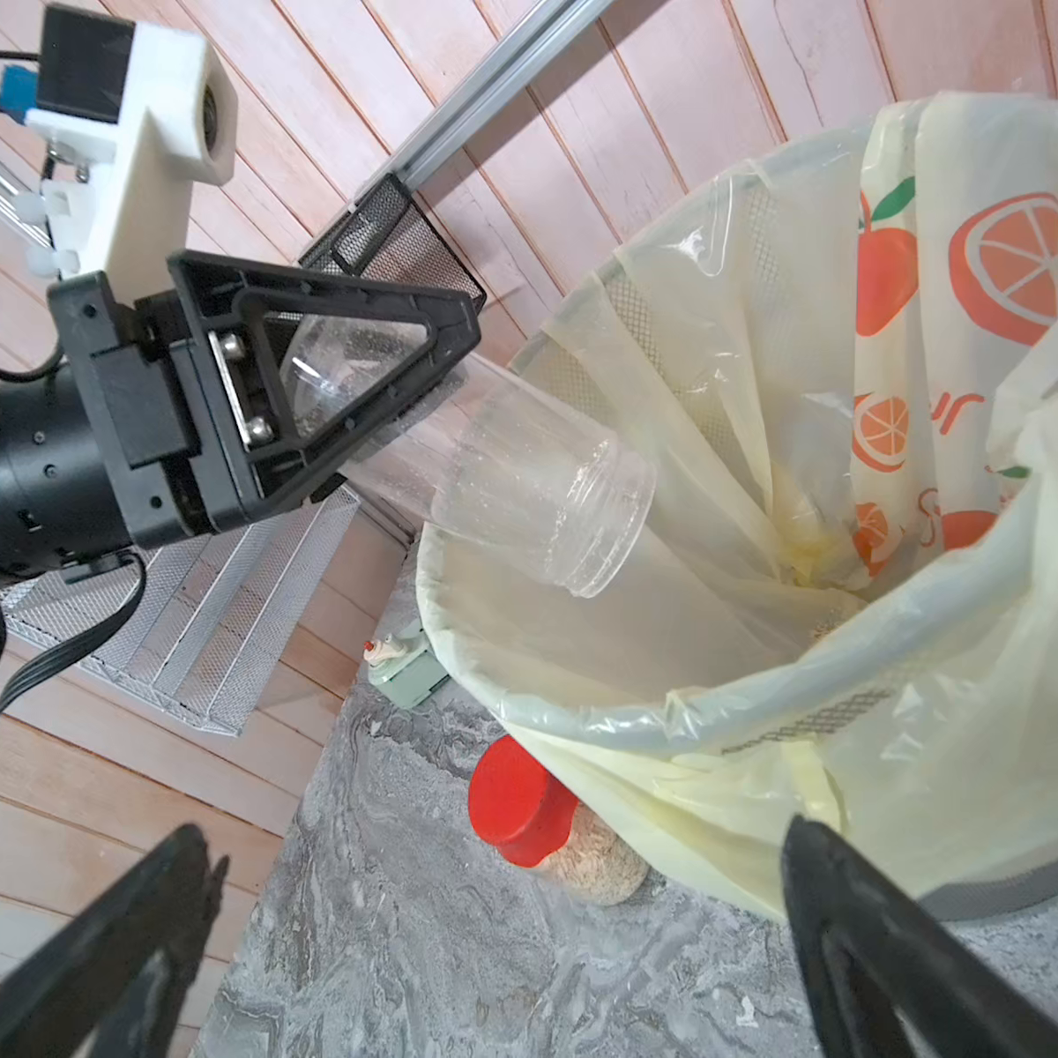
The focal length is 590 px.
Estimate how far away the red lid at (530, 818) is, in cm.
35.9
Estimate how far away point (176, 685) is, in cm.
66.7
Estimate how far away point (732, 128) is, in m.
0.46
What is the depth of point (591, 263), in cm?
56.6
